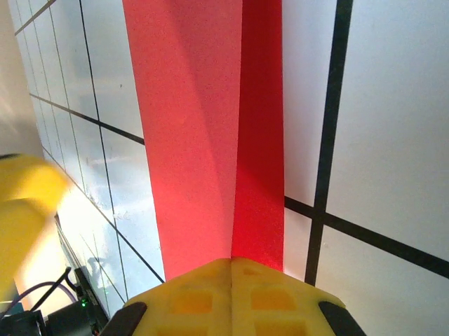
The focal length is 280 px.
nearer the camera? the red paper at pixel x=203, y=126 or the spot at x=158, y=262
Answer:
the red paper at pixel x=203, y=126
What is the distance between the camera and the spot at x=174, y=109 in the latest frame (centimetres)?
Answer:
13 cm
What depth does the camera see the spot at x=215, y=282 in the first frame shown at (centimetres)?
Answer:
7 cm
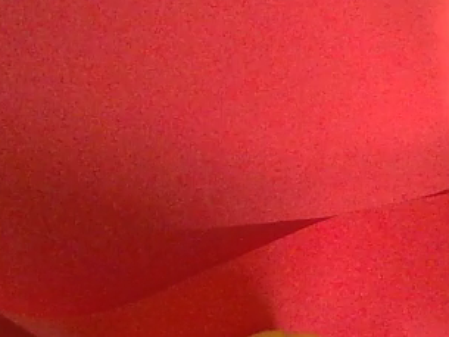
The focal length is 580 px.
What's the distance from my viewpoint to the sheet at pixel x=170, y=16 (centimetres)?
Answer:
8 cm
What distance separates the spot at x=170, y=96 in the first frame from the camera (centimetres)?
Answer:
13 cm
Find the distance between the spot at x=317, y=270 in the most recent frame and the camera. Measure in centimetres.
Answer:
10 cm
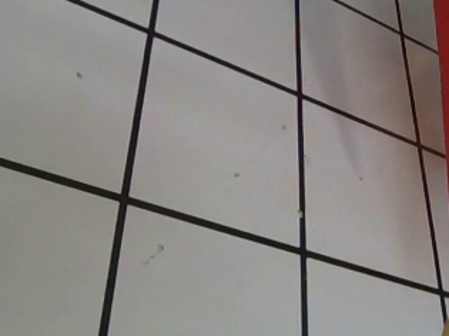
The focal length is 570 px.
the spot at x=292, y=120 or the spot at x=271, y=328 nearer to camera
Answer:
the spot at x=271, y=328
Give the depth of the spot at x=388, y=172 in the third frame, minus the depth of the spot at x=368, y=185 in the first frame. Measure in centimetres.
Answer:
29 cm
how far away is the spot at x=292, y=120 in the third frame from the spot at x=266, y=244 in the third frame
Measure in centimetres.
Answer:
8 cm
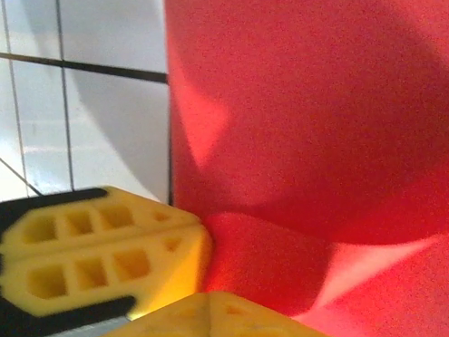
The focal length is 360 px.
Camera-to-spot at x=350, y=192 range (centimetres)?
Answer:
9 cm
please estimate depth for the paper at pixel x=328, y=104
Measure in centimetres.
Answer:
9 cm
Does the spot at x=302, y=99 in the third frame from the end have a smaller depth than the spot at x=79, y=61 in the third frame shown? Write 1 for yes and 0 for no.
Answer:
1
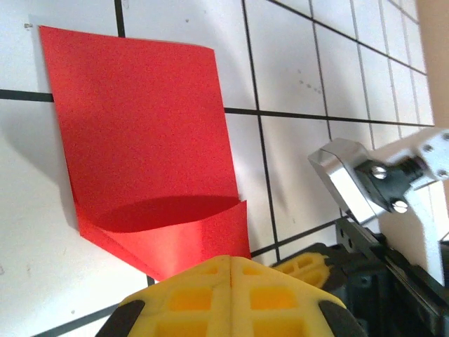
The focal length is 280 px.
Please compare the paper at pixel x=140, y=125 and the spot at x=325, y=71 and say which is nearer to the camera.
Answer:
the paper at pixel x=140, y=125
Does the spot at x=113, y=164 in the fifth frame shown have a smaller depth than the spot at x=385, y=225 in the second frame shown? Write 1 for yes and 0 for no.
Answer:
0
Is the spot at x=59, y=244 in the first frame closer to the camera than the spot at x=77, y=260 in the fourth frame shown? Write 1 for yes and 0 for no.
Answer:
0
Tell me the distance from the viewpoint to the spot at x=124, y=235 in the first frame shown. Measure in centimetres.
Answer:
24 cm
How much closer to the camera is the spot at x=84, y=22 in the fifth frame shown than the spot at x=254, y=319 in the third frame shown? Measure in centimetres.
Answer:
13 cm
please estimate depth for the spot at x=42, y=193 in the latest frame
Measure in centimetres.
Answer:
12 cm
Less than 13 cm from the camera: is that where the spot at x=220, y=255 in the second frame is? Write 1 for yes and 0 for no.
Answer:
1
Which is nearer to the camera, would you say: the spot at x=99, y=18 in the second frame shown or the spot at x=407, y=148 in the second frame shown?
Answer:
the spot at x=99, y=18 in the second frame shown
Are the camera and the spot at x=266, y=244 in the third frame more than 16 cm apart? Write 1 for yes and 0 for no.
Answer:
1
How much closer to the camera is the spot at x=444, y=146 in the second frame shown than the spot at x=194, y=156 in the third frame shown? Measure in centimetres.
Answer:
16 cm
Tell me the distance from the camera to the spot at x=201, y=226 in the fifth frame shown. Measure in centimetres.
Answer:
16 cm
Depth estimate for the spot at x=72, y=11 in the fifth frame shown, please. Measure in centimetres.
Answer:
13 cm
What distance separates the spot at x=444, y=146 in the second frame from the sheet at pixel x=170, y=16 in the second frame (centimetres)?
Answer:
7 cm
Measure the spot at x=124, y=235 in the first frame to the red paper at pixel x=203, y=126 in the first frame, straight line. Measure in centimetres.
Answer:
17 cm
